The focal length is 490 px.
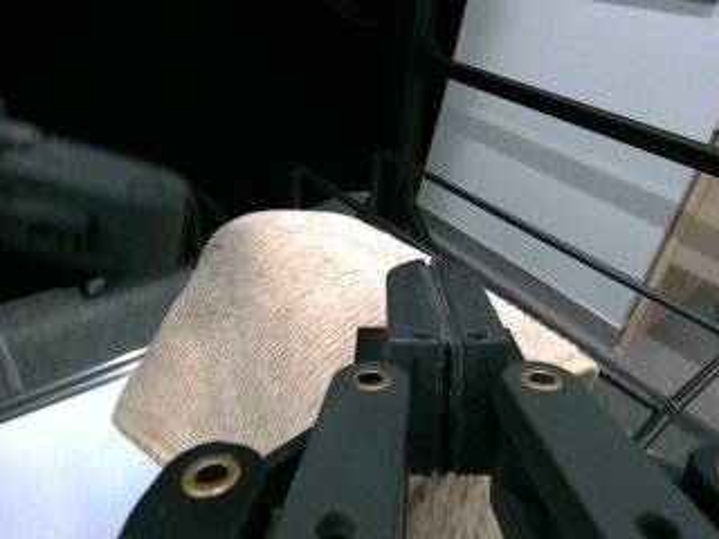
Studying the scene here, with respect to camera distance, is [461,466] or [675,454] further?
[675,454]

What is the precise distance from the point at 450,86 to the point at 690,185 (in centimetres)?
79.5

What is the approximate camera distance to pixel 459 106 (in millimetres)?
1600

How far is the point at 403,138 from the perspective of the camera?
4.560 feet

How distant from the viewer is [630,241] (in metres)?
1.282

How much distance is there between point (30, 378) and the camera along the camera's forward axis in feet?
4.066

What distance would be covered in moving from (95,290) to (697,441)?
1.709 metres

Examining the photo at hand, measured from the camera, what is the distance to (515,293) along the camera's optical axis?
161.4 cm

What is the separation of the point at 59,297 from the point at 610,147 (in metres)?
1.618

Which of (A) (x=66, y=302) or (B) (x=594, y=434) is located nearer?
(B) (x=594, y=434)

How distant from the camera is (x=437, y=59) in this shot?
1.258m

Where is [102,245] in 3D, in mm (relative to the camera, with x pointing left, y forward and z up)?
(62, 121, 6)

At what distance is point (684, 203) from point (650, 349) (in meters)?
0.492

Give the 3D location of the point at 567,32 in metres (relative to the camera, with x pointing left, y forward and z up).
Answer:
(-0.540, 1.230, 0.615)

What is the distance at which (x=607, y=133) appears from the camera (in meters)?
0.955

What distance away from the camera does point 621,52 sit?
1.145 metres

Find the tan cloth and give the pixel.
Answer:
(270,326)

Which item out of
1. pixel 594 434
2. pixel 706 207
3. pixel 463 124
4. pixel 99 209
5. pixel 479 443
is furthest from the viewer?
pixel 463 124
